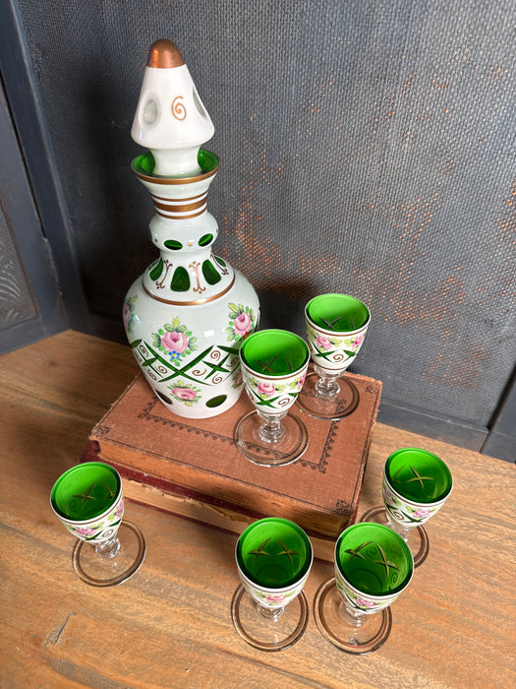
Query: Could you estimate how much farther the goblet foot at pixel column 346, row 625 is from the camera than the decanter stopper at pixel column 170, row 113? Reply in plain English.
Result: The range offset of the goblet foot at pixel column 346, row 625 beyond the decanter stopper at pixel column 170, row 113 is 59 millimeters.
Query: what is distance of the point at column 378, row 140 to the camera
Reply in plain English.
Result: The distance between the lens and the point at column 378, row 140 is 451 millimeters.
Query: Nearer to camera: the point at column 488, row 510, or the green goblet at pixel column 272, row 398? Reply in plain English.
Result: Comparing the point at column 488, row 510 with the green goblet at pixel column 272, row 398, the nearer to the camera is the green goblet at pixel column 272, row 398.
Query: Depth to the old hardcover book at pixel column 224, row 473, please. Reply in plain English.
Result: Measured from the camera, the old hardcover book at pixel column 224, row 473 is 462 millimeters away.
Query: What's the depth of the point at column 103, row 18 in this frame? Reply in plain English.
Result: The z-distance from the camera to the point at column 103, row 18 is 467 millimeters.
